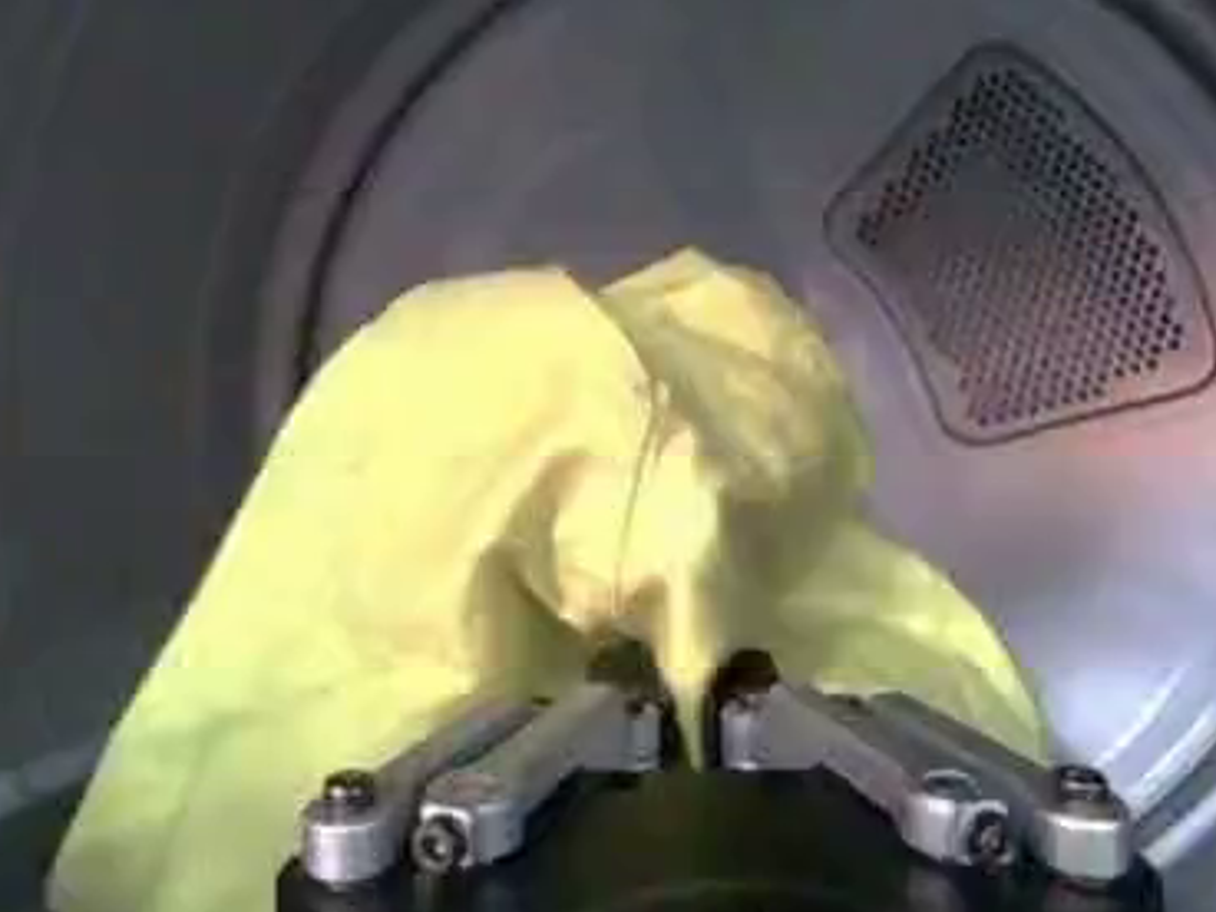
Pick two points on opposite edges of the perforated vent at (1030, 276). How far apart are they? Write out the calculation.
Actual span ≈ 21.6 cm
Edge pixels: (925, 107), (1111, 408)
Span in pixels = √((1111 - 925)² + (408 - 107)²) = 354 px
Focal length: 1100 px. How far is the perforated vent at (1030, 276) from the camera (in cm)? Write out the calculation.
Distance = focal length × actual span / span in pixels = 1100 × 21.6 / 354 = 67.1 cm
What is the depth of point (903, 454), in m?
0.69
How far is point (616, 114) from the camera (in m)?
0.72
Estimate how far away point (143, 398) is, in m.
0.57
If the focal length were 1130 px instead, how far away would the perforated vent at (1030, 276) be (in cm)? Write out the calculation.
Distance = focal length × actual span / span in pixels = 1130 × 21.6 / 354 = 68.9 cm
